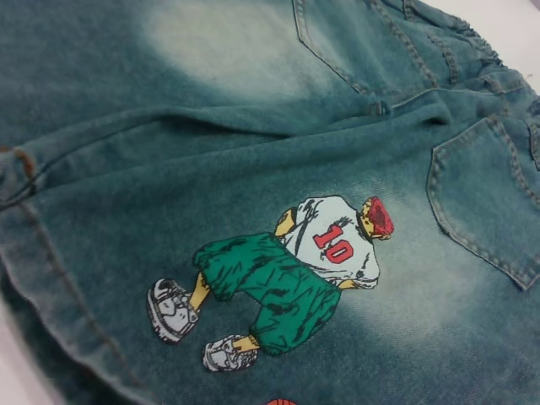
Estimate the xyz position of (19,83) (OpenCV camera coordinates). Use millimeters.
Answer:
(-111, -56, 235)

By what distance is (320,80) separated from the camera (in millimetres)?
358

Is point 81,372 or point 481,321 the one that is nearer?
point 81,372

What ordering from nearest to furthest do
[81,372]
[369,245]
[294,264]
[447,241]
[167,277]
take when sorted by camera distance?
[81,372], [167,277], [294,264], [369,245], [447,241]

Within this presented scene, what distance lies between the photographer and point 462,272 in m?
0.317

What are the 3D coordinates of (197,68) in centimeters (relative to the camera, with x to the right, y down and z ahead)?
(-3.9, -8.1, 30.2)

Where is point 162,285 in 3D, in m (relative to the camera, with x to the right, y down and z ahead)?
(-0.041, 0.032, 0.208)

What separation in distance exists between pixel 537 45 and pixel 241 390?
25.83 inches

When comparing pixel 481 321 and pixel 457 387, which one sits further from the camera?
pixel 481 321

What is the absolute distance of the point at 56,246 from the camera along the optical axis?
0.190 metres

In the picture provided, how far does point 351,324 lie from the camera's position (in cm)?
24.6

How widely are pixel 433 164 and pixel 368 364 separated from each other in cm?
17.2

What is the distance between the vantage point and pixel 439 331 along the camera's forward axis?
0.904 feet

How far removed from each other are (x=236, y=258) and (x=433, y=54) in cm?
32.6

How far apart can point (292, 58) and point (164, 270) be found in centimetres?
20.4

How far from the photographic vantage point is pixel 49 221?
0.191 metres

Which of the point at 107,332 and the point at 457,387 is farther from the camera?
the point at 457,387

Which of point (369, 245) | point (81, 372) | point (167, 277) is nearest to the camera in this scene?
point (81, 372)

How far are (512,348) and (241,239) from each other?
6.95 inches

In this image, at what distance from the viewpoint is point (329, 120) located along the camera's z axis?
1.055 feet

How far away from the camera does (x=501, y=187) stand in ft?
1.319

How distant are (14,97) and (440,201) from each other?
0.261 meters

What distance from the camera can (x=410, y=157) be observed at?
13.73 inches
